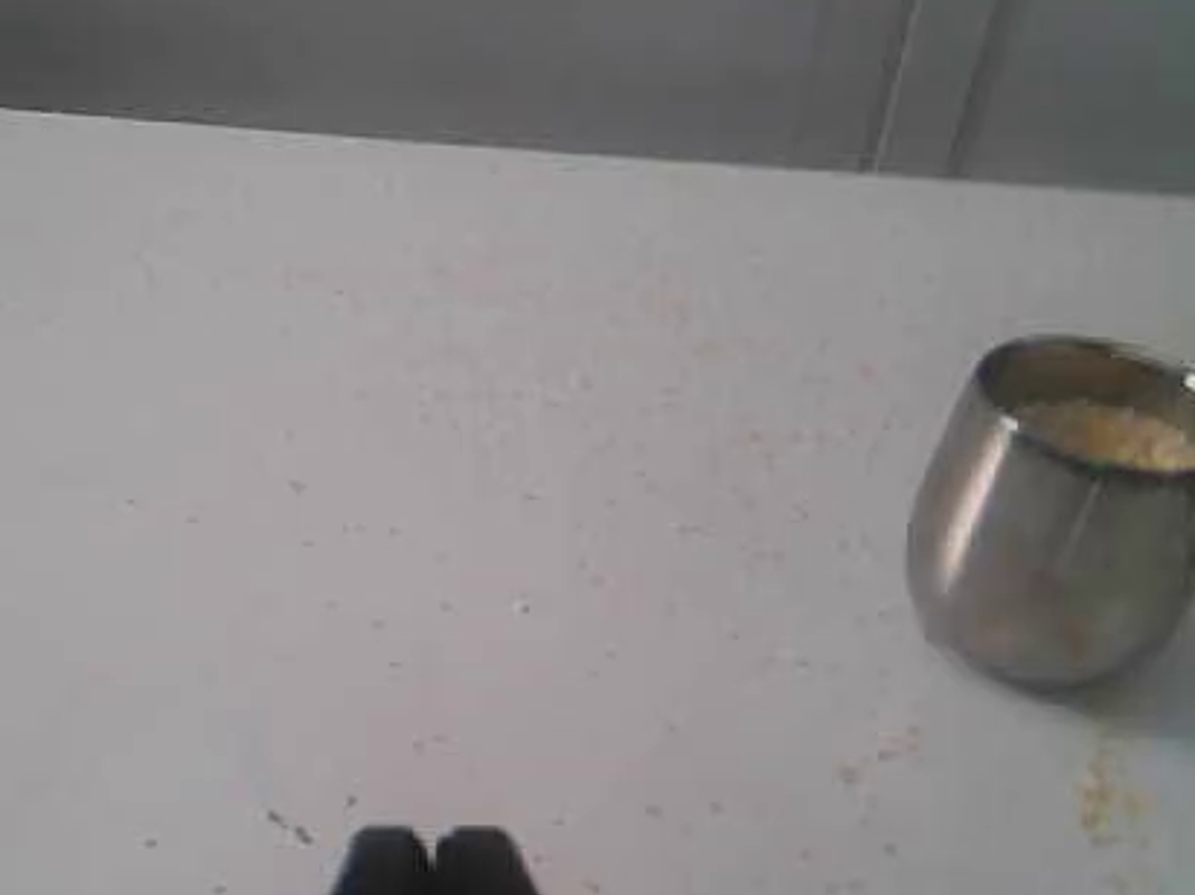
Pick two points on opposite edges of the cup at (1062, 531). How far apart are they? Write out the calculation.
Actual span ≈ 9.6 cm
Edges: (1007, 684), (1129, 348)
Span in pixels = √((1129 - 1007)² + (684 - 348)²) = 357 px
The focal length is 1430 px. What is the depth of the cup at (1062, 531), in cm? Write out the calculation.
Distance = focal length · actual span / span in pixels = 1430 · 9.6 / 357 = 38.5 cm
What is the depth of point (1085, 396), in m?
0.395
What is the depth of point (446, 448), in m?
0.473
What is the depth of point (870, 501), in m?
0.461
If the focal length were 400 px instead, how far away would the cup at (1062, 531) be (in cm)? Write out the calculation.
Distance = focal length · actual span / span in pixels = 400 · 9.6 / 357 = 10.8 cm
